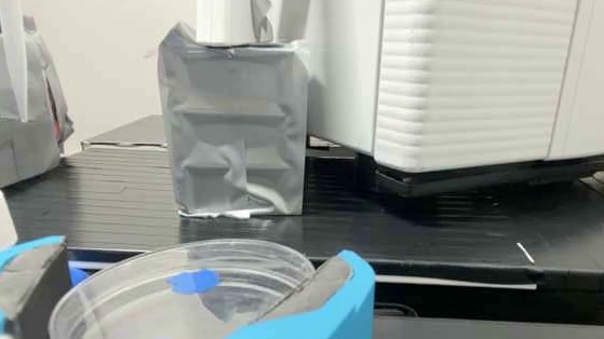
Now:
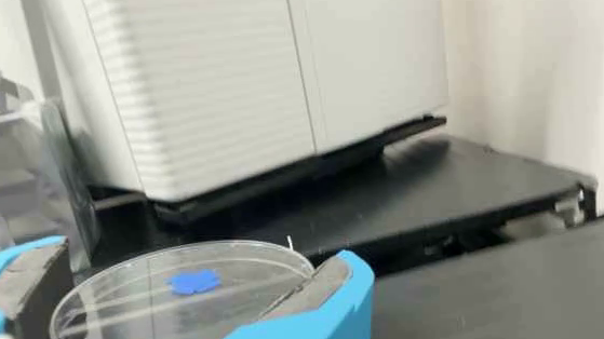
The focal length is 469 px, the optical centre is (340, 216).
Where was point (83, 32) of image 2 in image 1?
out of view
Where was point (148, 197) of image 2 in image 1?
[375, 160]
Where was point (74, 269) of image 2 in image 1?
[285, 211]
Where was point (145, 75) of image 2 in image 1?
[431, 37]
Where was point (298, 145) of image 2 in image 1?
[534, 146]
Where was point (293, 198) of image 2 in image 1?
[499, 199]
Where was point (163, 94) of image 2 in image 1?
[440, 61]
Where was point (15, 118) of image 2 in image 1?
[288, 51]
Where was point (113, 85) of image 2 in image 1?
[387, 41]
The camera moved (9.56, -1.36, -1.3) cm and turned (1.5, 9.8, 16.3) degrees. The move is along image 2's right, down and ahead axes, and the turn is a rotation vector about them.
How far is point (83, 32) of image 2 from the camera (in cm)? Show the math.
Match in image 1: out of view, so can't triangulate
Depth by eye ≈ 31.7 cm
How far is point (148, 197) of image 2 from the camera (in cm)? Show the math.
Match in image 1: (375, 160)
Lens distortion: small
With the camera's turn undone = (375, 160) rotated by (-1.5, -9.8, -16.3) degrees = (280, 176)
Parallax in x = 280 - 148 = 132 px
Pixels from centre = 280 - 340 = -60 px
Depth = (focal length × move right - pixels from centre × move ahead) / parallax = (469 × 9.56 - (-60) × (-1.3)) / 132 = (4483.64 - 78) / 132 = 4405.64 / 132 = 33.4 cm
